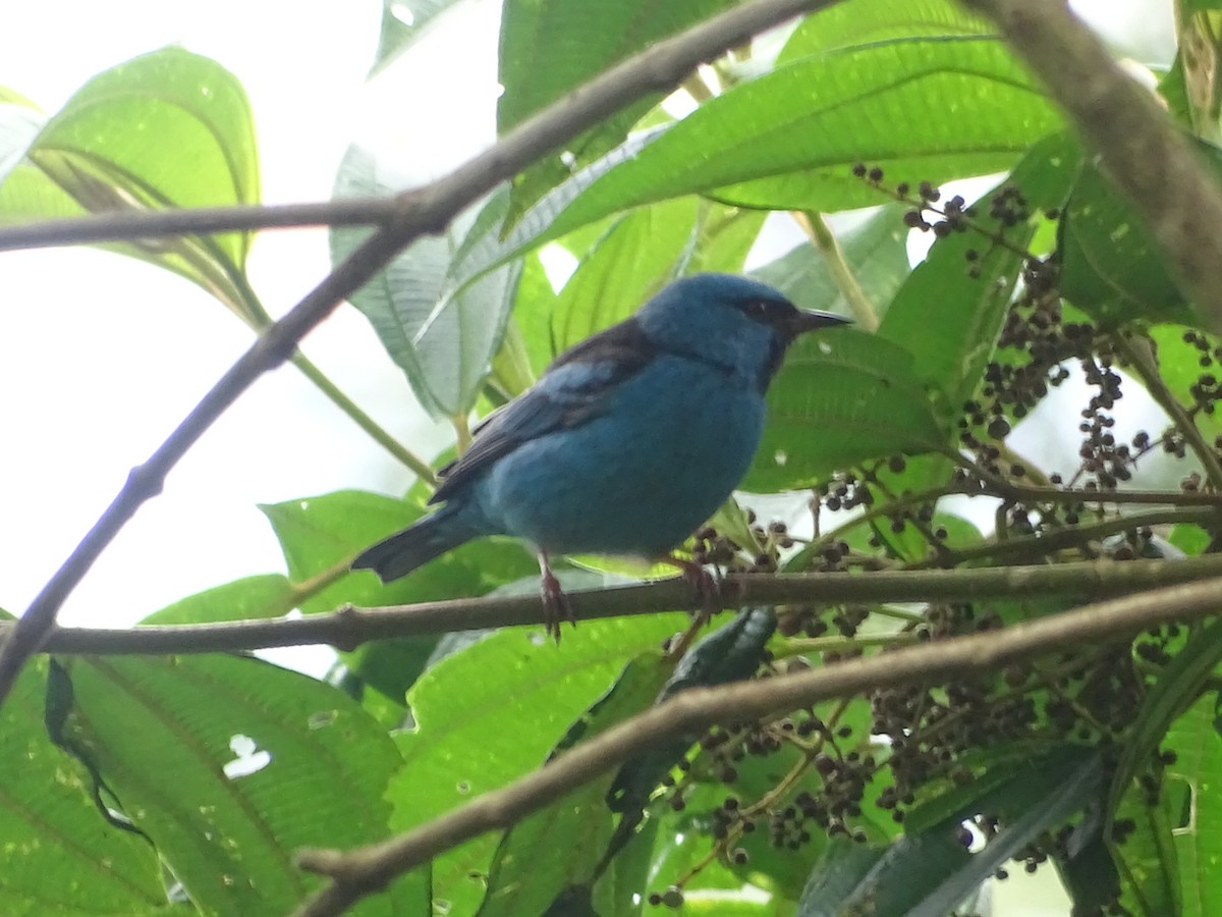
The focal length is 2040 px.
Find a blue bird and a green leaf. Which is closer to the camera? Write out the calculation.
Blue bird: pixel (619, 435), depth: about 46.0 cm
Green leaf: pixel (837, 129), depth: about 38.0 cm
Depths: 38.0 < 46.0
Closer: green leaf
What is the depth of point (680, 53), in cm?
28.9
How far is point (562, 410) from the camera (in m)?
0.470
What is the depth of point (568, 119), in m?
0.286
